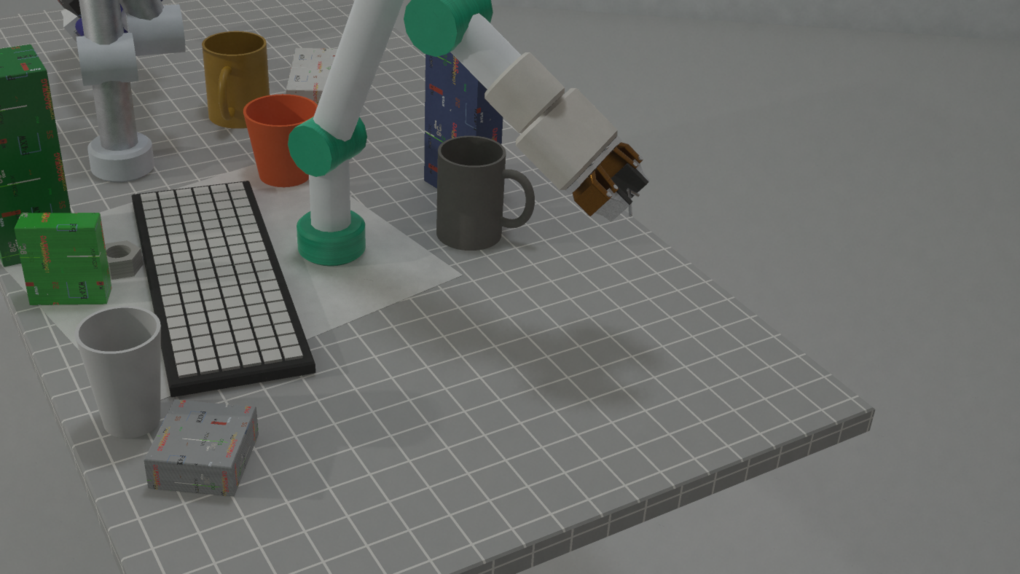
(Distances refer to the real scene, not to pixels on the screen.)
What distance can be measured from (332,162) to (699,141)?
204.2 cm

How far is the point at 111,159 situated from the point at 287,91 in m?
0.22

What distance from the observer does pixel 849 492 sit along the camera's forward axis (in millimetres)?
2059

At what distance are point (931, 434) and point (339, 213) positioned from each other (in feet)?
4.45

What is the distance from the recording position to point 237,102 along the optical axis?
59.82 inches

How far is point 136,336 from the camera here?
1.05 meters

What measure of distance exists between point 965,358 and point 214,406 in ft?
5.82

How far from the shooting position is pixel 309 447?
3.439 feet

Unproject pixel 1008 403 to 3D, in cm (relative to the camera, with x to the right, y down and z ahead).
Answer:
(92.6, 21.6, 228.5)

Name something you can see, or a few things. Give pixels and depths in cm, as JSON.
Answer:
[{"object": "box", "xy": [202, 448], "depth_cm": 99.4}]

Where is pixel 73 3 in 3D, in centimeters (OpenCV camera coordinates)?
(-55.6, -36.2, 157.0)

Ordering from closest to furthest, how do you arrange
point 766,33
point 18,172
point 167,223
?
point 18,172, point 167,223, point 766,33

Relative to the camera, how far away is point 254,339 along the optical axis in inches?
45.24

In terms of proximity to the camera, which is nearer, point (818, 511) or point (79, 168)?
point (79, 168)

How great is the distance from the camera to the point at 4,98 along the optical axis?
1.17 meters

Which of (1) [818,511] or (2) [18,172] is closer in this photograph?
(2) [18,172]

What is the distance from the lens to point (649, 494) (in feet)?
3.35

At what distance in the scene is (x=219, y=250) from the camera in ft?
4.16
